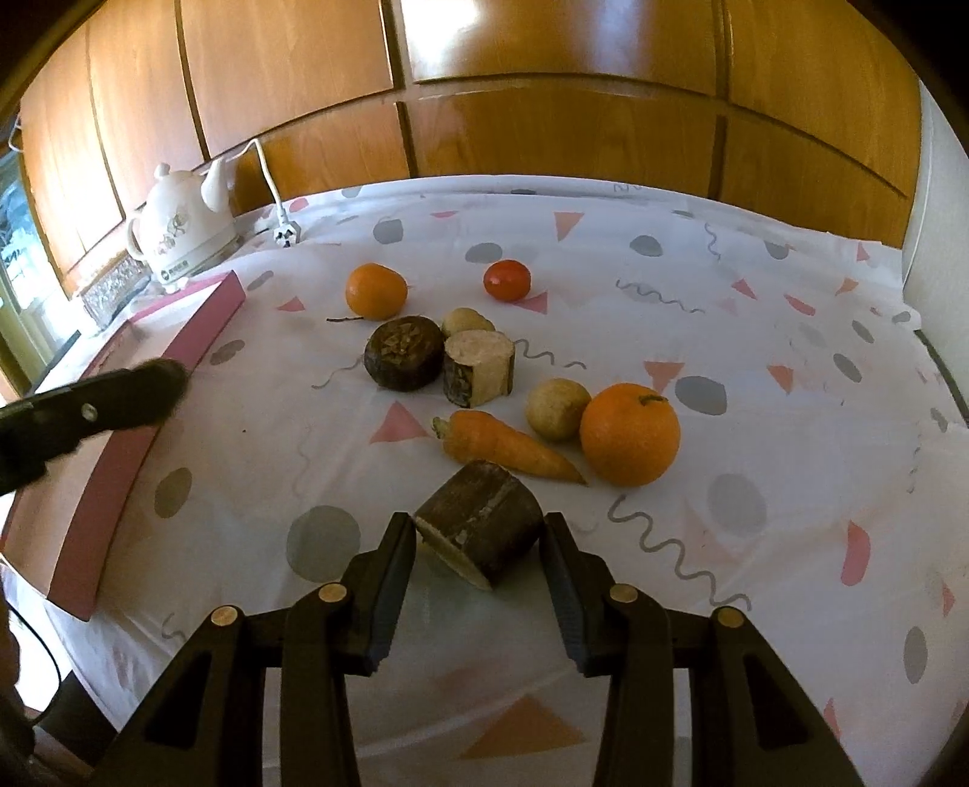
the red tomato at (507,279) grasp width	3.1 cm
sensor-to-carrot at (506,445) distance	14.1 cm
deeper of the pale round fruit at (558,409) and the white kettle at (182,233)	The white kettle
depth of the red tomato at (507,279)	22.2 cm
